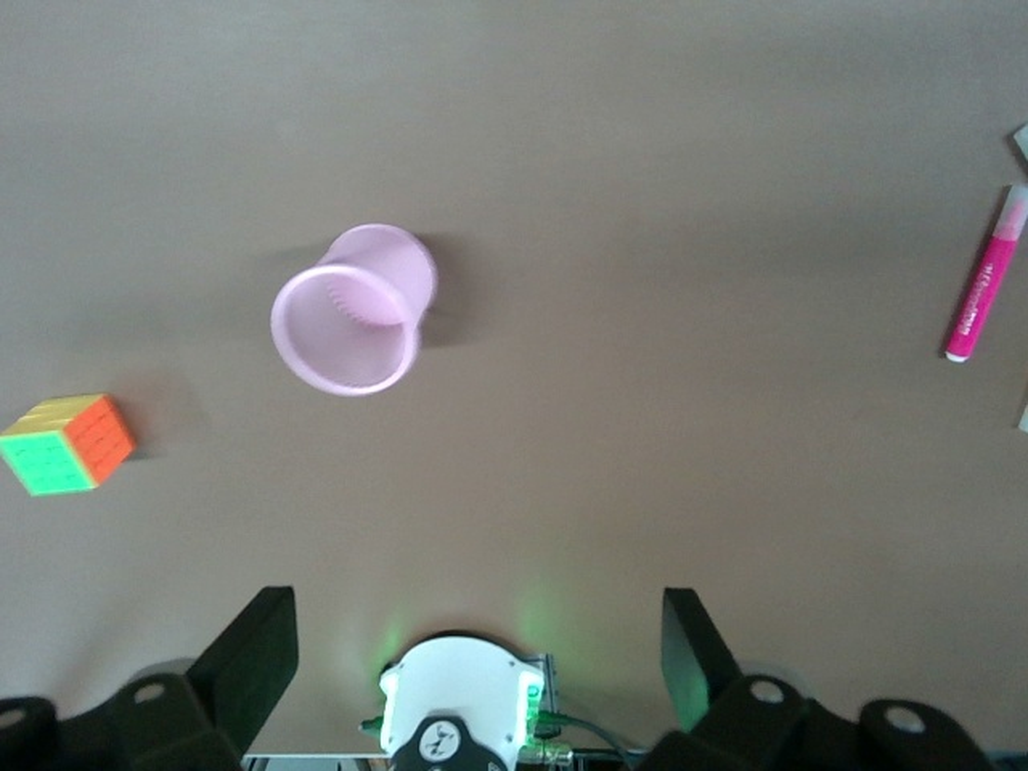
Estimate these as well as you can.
the pink cup @ (347, 314) width: 0.087 m
the pink cup @ (347, 314) camera distance: 0.487 m
camera-to-pink marker @ (1001, 248) distance: 0.437 m
the pink cup @ (347, 314) long side: 0.129 m
Euclidean distance the pink cup @ (347, 314) to the pink marker @ (1001, 248): 0.481 m
